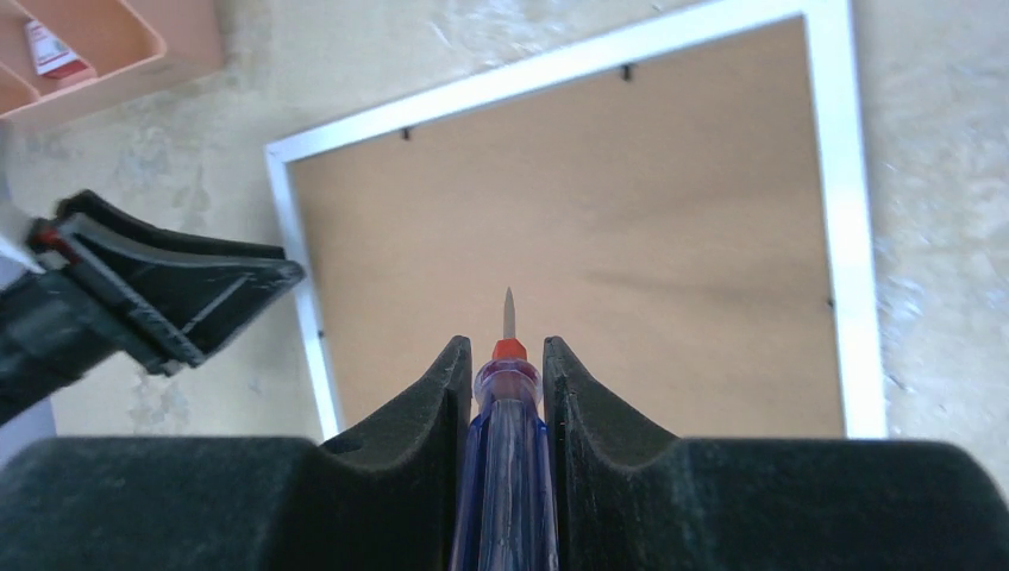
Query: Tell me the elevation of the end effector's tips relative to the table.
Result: 14 cm.
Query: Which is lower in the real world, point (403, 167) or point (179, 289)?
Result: Point (403, 167).
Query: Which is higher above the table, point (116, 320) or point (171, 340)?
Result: Point (116, 320).
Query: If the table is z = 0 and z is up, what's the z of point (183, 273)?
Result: 9 cm.
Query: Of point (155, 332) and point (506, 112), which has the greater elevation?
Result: Point (155, 332).
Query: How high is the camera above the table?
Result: 27 cm.
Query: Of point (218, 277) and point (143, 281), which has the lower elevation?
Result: Point (218, 277).
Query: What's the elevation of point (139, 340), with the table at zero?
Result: 11 cm.
